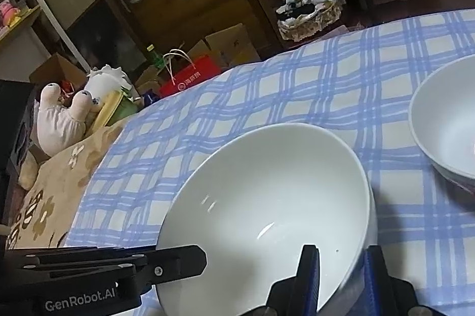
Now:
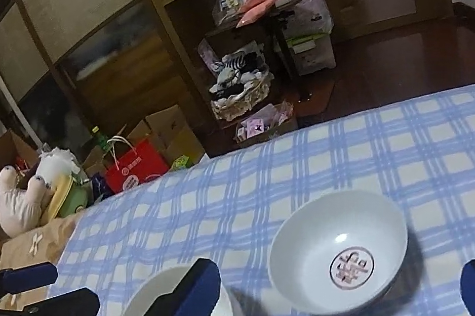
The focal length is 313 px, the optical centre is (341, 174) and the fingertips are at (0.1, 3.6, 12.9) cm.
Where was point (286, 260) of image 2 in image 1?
[426, 126]
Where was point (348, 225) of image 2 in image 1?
out of view
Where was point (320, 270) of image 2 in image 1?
[465, 147]
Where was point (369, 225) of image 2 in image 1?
out of view
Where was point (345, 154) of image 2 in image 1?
[470, 39]
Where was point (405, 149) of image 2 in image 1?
out of view
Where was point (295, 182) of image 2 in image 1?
[412, 61]
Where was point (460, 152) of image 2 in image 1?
out of view
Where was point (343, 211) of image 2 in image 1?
out of view
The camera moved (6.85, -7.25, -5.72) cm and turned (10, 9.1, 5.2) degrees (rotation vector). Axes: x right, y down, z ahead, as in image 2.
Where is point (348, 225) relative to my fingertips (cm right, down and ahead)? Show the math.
Same point in image 1: out of view, so can't triangulate
Depth ≈ 28.1 cm
Right of the camera = (x - centre x) × depth / focal length = (348 - 341) × 28.1 / 313 = 0.6 cm
Down from the camera = (y - centre y) × depth / focal length = (225 - 174) × 28.1 / 313 = 4.6 cm
Offset = (right, down, depth) - fingertips = (0.6, 4.6, 28.1) - (0.1, 3.6, 12.9) = (0.5, 1.0, 15.2) cm
Would the fingertips close on that exact spot? no
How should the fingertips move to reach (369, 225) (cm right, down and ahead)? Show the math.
Same point in image 1: out of view, so can't triangulate
Depth ≈ 27.2 cm
Right of the camera = (x - centre x) × depth / focal length = (369 - 341) × 27.2 / 313 = 2.4 cm
Down from the camera = (y - centre y) × depth / focal length = (225 - 174) × 27.2 / 313 = 4.4 cm
Offset = (right, down, depth) - fingertips = (2.4, 4.4, 27.2) - (0.1, 3.6, 12.9) = (2.3, 0.8, 14.3) cm
Would the fingertips close on that exact spot? no
